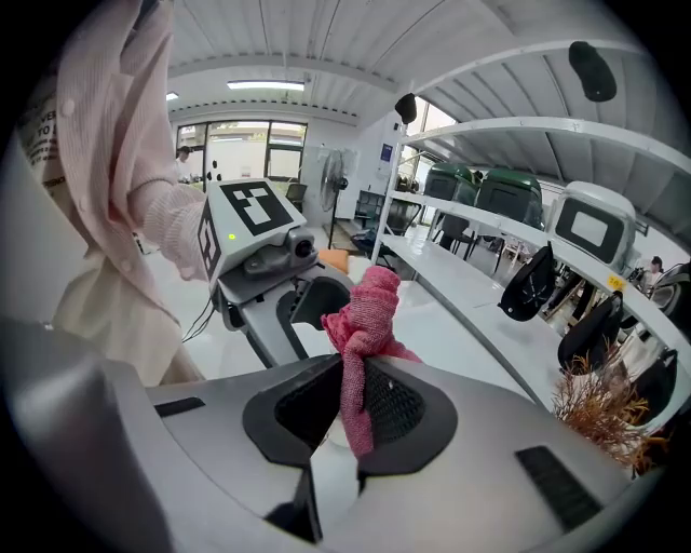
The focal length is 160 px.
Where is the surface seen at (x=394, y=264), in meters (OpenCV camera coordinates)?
(0.565, -0.142, 2.168)

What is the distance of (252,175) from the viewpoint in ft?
10.837

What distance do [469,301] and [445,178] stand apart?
693mm

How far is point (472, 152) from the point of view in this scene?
794mm

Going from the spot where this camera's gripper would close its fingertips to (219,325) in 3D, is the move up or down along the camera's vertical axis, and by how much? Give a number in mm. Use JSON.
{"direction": "down", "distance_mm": 79}

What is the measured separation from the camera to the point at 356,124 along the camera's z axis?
3.212 metres

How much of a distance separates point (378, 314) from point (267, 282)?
8.6cm

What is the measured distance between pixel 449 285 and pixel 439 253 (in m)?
0.569

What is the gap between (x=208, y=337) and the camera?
1.003 feet

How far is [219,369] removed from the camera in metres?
0.254

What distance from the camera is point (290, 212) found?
0.141 metres

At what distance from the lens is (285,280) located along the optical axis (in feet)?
0.429

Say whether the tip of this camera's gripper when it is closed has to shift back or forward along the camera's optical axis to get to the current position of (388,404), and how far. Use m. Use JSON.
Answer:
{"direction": "back", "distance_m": 0.034}

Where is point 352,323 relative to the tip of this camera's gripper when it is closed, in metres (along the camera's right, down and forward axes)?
(0.007, -0.022, -0.005)

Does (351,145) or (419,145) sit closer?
(419,145)

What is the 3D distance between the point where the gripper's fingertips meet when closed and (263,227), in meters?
0.109

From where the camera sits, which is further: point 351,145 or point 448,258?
point 351,145

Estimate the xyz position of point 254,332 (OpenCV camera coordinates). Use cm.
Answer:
(-6.7, 3.9, 9.7)

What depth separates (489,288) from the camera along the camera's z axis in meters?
0.811

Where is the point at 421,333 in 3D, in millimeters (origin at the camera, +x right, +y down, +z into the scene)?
(190, 163, 419)

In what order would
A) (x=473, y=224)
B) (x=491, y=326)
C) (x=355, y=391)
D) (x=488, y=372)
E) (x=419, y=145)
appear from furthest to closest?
(x=473, y=224) > (x=419, y=145) > (x=491, y=326) > (x=488, y=372) > (x=355, y=391)

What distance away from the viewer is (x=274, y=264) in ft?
0.396

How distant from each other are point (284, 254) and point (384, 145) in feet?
16.290

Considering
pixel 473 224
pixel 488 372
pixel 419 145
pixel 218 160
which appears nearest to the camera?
pixel 488 372

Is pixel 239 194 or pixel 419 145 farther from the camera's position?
pixel 419 145

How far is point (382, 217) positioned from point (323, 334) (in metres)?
1.182

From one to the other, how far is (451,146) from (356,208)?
3.514 m
